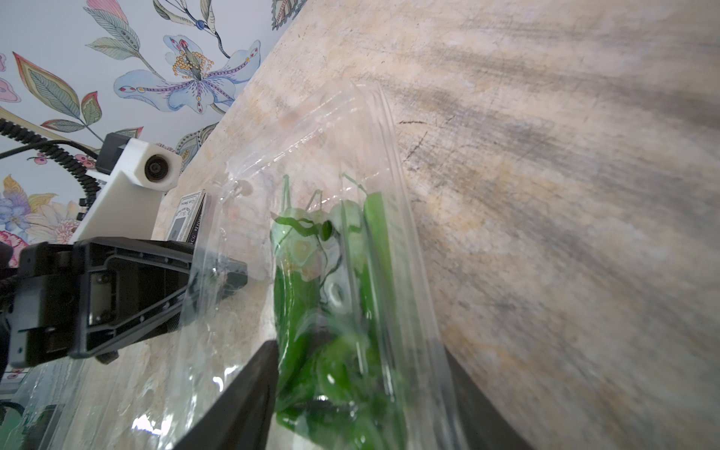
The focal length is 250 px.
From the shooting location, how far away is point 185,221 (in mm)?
317

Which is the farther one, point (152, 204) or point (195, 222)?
point (195, 222)

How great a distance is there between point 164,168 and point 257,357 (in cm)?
18.7

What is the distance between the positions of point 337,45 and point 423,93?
0.548 feet

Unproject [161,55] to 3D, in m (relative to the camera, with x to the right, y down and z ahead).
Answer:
(-0.309, -0.242, 0.409)

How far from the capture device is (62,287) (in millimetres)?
147

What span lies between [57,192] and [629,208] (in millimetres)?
711

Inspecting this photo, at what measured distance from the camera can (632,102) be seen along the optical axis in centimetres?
11.6

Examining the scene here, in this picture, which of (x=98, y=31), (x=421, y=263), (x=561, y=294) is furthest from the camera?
(x=98, y=31)

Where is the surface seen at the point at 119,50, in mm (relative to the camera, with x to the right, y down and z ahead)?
(-356, -237, 386)

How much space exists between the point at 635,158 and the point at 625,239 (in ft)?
0.115

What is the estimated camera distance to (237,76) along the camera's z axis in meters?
0.472

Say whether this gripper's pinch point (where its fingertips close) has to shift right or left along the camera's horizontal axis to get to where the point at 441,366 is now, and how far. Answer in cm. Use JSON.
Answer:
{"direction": "right", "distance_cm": 2.9}

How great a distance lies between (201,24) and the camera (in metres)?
0.411

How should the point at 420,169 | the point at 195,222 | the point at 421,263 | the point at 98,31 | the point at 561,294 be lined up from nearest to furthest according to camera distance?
the point at 561,294
the point at 421,263
the point at 420,169
the point at 195,222
the point at 98,31

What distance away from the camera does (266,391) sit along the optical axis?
0.083m

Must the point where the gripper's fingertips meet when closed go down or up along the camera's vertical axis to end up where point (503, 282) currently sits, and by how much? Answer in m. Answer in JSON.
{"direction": "up", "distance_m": 0.021}

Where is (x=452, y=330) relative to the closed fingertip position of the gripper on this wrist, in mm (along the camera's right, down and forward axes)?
(49, 2, 27)

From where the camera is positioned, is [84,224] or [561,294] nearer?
[561,294]

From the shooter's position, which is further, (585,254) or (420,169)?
(420,169)

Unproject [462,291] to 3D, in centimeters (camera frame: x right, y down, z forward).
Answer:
(5.6, 3.6, 12.7)

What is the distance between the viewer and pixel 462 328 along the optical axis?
4.75 inches

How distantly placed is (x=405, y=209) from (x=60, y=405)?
571 millimetres

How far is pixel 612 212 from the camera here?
106mm

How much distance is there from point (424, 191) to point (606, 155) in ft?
0.276

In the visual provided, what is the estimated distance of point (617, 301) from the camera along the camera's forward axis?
0.096 meters

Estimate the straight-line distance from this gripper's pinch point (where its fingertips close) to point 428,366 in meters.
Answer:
0.033
